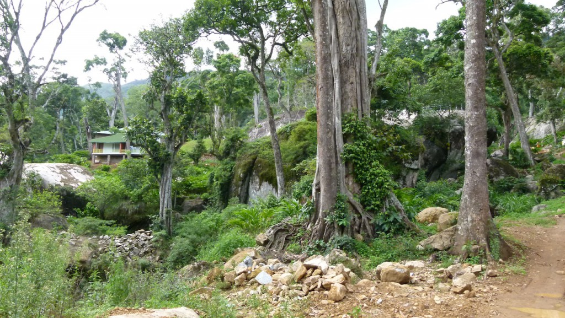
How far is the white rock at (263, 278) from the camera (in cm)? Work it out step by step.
Opposite edges: (259, 272), (271, 283)
Real span ≈ 25.1 cm
Span in the image = √((271 − 259)² + (283 − 272)²) = 16 px
Focal length ≈ 350 px
Distance from the camera = focal length × real span / span in the image = 350 × 25.1 / 16 = 549.1 cm
